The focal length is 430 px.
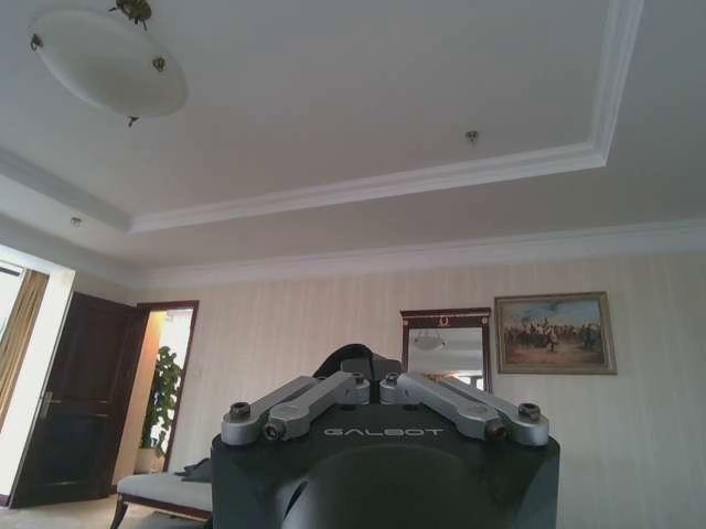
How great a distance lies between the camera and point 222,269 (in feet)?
15.499

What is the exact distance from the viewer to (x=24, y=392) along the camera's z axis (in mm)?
4151

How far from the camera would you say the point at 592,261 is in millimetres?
3293

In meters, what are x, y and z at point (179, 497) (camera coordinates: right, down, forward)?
(-1.253, 1.711, 3.174)

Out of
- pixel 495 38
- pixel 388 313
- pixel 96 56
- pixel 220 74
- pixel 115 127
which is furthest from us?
pixel 388 313

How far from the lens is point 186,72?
220.2 cm

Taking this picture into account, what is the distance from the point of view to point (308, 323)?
409.2 centimetres

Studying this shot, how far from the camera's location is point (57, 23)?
1.514m

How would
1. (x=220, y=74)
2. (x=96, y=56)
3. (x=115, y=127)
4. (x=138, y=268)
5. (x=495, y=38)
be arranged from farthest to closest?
(x=138, y=268) > (x=115, y=127) > (x=220, y=74) > (x=495, y=38) > (x=96, y=56)

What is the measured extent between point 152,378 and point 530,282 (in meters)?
4.360

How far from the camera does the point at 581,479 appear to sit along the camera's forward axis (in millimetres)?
2868

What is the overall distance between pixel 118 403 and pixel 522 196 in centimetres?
450.5

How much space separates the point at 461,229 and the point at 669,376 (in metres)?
1.724

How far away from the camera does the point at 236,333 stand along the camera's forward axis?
4.372 m

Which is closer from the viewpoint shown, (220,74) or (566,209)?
(220,74)

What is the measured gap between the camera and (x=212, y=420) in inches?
162.61

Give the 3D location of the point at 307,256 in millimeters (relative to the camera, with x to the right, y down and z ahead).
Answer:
(-406, -110, 4286)

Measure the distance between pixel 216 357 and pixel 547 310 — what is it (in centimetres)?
311.0

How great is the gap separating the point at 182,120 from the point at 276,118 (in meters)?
0.579

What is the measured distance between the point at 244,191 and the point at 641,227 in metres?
3.017

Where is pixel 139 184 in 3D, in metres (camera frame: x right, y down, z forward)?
(-1.634, -0.649, 3.363)

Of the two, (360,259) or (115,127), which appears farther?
(360,259)

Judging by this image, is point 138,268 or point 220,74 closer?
point 220,74
